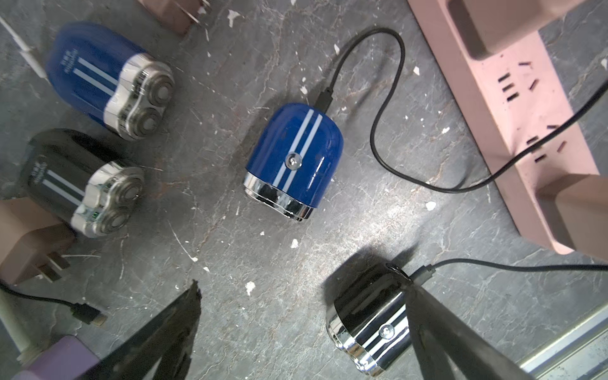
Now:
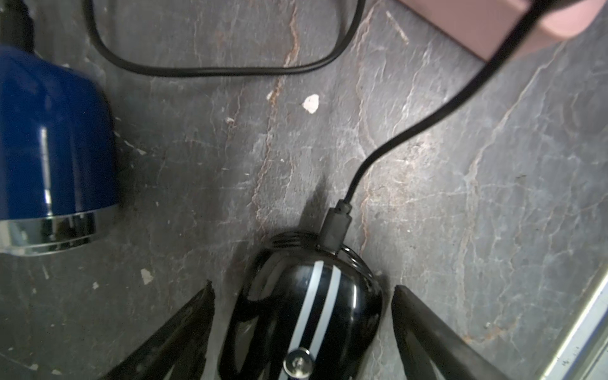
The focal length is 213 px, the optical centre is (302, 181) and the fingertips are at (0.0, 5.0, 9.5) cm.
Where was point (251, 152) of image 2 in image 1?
[388, 212]
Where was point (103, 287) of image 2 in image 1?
[266, 236]
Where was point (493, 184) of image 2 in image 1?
[494, 291]
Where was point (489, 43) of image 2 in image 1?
[527, 228]
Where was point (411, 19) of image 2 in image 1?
[496, 195]
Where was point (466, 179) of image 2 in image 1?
[483, 282]
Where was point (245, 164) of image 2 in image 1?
[382, 215]
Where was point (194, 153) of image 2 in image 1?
[359, 195]
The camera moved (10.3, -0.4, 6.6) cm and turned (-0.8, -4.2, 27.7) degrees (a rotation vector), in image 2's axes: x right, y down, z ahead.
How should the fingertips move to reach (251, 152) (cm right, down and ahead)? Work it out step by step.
Match in image 1: (388, 212)
Lens distortion: small
Corrected for the turn = (388, 212) rotated by (0.8, 4.2, -27.7) degrees = (410, 161)
Shift in x = 410 - 251 = 159 px
Pixels from centre = 410 - 302 = 108 px
Depth = (focal length · move right - pixels from centre · move ahead) / shift = (213 · 10.3 - 108 · 6.6) / 159 = (2193.9 - 712.8) / 159 = 1481.1 / 159 = 9.3 cm
Right of the camera = (x - centre x) · depth / focal length = (251 - 302) · 9.3 / 213 = -2.2 cm
Down from the camera = (y - centre y) · depth / focal length = (152 - 181) · 9.3 / 213 = -1.3 cm
From the fingertips = (right, down, depth) - fingertips = (-2.2, -1.3, 9.3) - (0.0, 5.0, 9.5) = (-2.2, -6.3, -0.2) cm
Would the fingertips close on that exact spot? no
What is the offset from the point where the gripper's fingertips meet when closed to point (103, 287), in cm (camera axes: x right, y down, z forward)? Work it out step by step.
Match in image 1: (266, 236)
Lens distortion: small
Corrected for the turn = (266, 236) rotated by (0.8, 4.2, -27.7) degrees = (310, 239)
Shift in x = 310 - 103 = 207 px
Pixels from centre = 310 - 302 = 8 px
Depth = (focal length · move right - pixels from centre · move ahead) / shift = (213 · 10.3 - 8 · 6.6) / 207 = (2193.9 - 52.8) / 207 = 2141.1 / 207 = 10.3 cm
Right of the camera ≈ -9.7 cm
Down from the camera ≈ 4.8 cm
From the fingertips = (right, down, depth) - fingertips = (-9.7, 4.8, 10.3) - (0.0, 5.0, 9.5) = (-9.7, -0.2, 0.8) cm
Would the fingertips close on that exact spot? no
